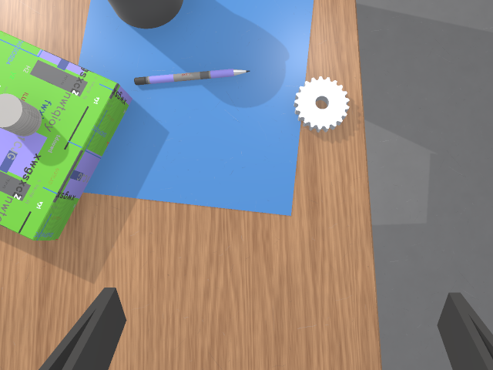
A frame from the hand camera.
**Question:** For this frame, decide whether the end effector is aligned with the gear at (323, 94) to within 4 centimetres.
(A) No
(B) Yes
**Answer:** A

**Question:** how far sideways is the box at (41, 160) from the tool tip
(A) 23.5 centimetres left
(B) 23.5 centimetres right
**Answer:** A

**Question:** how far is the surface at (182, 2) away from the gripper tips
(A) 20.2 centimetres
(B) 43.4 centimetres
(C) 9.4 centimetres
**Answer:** B

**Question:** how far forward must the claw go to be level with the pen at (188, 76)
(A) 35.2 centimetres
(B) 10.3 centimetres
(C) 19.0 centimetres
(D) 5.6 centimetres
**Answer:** A

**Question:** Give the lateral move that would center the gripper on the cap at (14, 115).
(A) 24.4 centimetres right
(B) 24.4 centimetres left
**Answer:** B

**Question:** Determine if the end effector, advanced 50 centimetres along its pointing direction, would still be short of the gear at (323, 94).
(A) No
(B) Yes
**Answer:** A

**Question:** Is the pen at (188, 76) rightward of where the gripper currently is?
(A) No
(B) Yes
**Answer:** A

